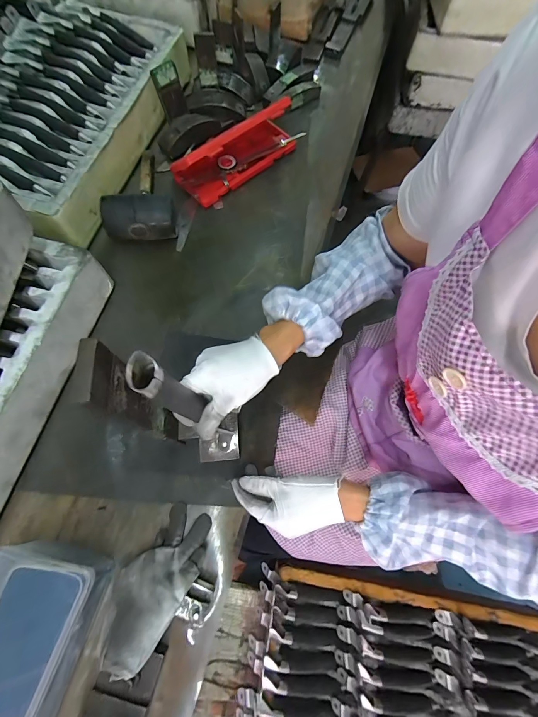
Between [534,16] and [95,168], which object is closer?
[534,16]

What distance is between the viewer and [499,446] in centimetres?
23.4

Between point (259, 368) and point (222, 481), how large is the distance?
0.626ft

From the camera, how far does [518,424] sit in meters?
0.212

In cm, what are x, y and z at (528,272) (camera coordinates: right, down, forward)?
(17.2, -5.7, 19.7)

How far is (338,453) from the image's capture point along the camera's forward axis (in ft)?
1.601

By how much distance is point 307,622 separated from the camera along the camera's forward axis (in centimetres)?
57.3

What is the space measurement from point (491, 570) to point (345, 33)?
4.033ft

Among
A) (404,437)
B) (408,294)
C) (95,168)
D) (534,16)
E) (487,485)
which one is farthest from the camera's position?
(95,168)

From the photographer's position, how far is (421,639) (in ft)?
1.862

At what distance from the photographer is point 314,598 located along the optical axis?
0.578 meters

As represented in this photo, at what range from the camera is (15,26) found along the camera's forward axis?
1.768 feet

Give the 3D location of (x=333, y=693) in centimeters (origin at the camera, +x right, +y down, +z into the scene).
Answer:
(11.5, 60.2, 53.6)

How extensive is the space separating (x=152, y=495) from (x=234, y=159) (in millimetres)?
620

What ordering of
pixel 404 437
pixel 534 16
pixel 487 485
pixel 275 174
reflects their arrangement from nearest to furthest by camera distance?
pixel 534 16, pixel 487 485, pixel 404 437, pixel 275 174

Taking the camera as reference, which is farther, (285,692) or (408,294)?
(285,692)

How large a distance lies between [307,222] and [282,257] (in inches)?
3.97

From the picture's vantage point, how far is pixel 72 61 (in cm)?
57.6

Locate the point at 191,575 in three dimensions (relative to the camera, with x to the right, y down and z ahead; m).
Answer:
(-0.088, 0.248, 0.341)

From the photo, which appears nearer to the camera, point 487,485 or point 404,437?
point 487,485

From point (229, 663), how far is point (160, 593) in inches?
20.84

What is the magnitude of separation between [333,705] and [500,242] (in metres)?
0.754

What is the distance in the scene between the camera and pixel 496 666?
0.552 m
